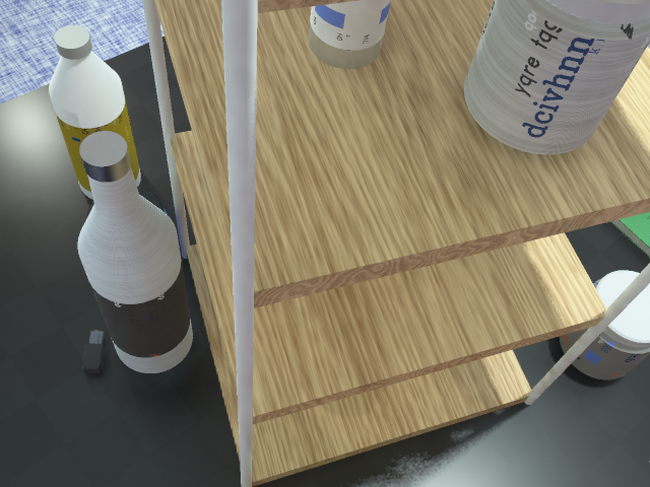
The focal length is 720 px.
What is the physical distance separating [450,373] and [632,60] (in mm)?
440

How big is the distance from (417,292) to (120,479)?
1.074ft

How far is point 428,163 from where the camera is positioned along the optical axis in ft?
1.292

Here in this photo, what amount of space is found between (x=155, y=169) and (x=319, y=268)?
21.20 inches

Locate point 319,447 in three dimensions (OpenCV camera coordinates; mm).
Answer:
(-5, 191, 675)

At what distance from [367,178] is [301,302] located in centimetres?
18.6

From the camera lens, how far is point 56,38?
0.654 m

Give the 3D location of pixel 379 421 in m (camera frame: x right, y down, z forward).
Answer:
(0.052, 0.171, 0.693)

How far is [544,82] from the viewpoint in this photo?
35.4cm

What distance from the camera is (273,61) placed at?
1.389 ft

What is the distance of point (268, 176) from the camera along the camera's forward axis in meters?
0.380

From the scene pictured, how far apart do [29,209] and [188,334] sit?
24.6cm

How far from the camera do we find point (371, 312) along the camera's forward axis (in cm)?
54.8

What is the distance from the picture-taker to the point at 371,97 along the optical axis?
0.416 meters

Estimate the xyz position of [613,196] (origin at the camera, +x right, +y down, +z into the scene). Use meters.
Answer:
(0.160, -0.026, 0.394)

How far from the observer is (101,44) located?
69.88 inches

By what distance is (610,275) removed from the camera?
71.1 cm
